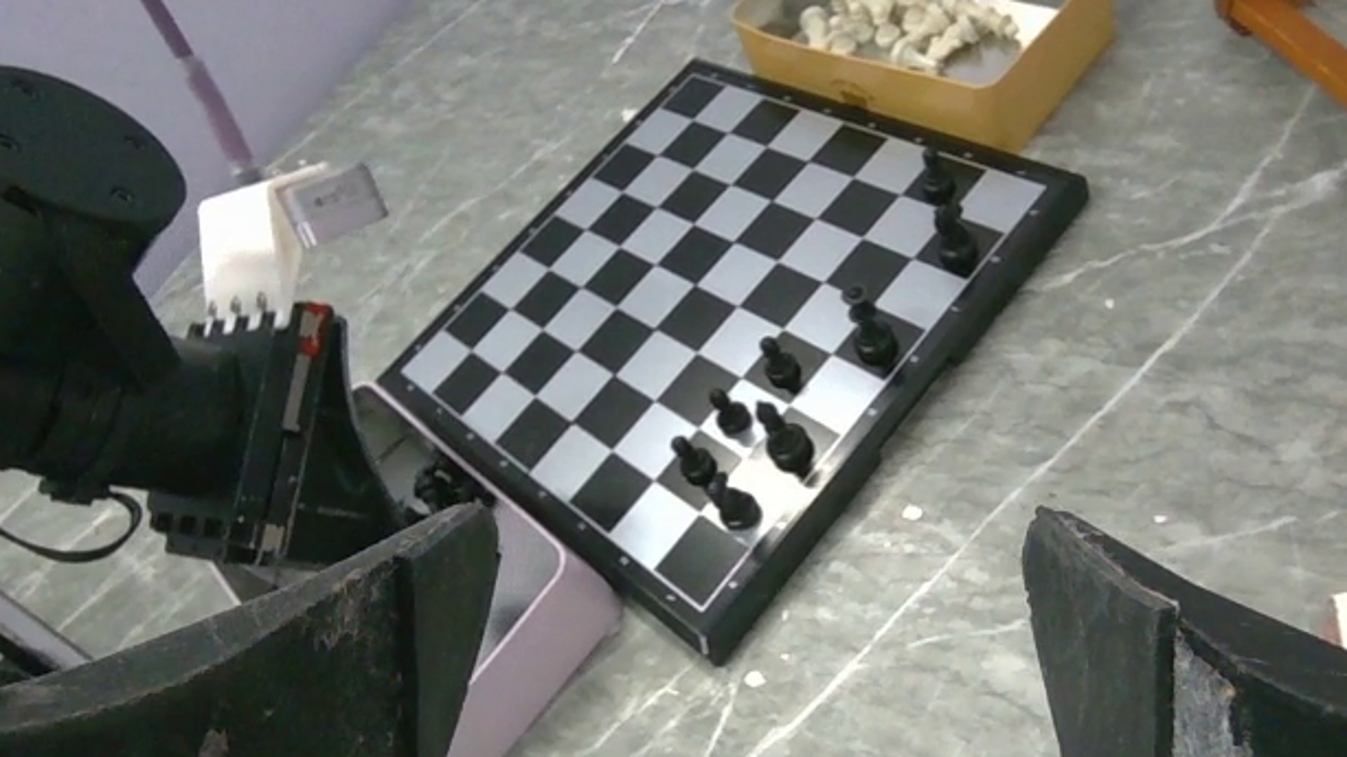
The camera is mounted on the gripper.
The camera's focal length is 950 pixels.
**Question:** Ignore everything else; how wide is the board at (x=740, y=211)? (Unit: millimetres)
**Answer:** 277 millimetres.

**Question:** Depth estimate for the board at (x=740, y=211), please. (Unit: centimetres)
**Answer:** 51 centimetres.

